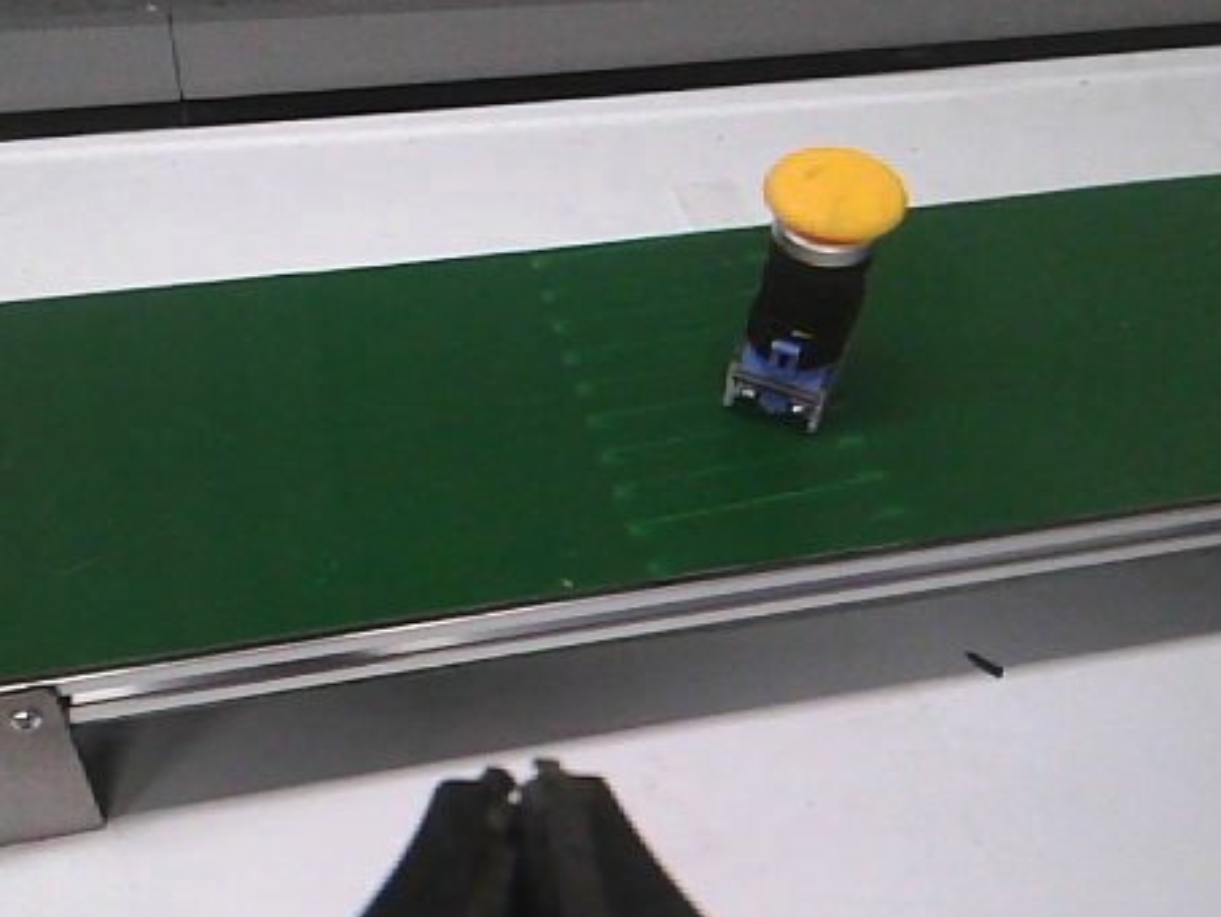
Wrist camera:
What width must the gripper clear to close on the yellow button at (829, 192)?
Probably around 3.5 centimeters.

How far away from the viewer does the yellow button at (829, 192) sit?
Somewhere near 33.8 centimeters.

